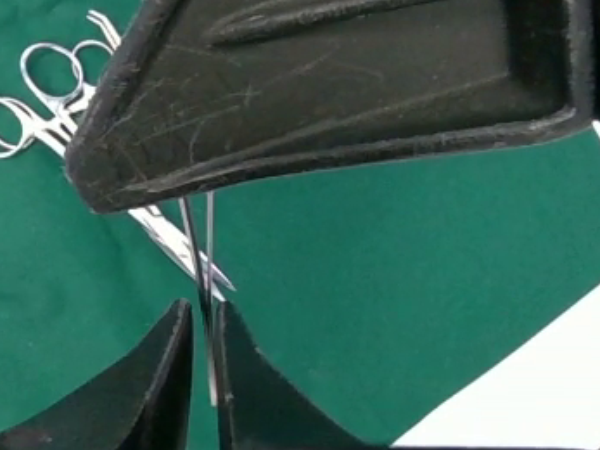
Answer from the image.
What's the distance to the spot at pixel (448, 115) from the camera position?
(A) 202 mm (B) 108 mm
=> (B) 108 mm
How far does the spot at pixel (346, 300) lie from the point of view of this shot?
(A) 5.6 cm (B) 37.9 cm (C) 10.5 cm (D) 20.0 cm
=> (B) 37.9 cm
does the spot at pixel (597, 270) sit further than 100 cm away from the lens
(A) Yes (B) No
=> (B) No
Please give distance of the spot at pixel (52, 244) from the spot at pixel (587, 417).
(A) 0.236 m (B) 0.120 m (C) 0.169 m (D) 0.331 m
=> (D) 0.331 m
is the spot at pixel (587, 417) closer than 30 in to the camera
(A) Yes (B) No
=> (A) Yes
